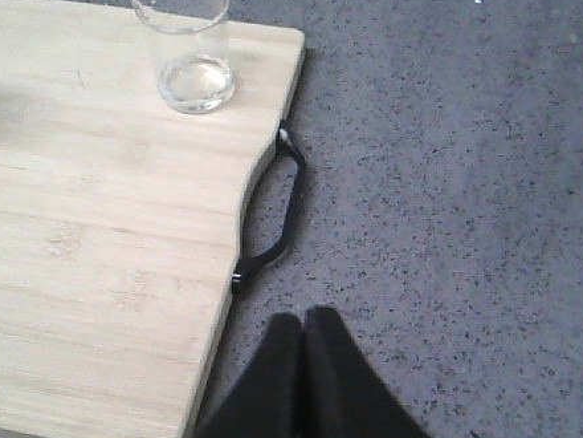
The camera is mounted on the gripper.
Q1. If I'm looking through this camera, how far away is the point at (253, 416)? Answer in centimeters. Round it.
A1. 8 centimeters.

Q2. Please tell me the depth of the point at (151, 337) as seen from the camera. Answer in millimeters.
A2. 283 millimeters.

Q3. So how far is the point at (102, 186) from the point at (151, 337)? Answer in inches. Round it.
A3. 4 inches.

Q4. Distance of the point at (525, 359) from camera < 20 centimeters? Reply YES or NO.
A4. NO.

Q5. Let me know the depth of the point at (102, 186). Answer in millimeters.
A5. 335 millimeters.

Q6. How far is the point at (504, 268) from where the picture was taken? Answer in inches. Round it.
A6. 13 inches.

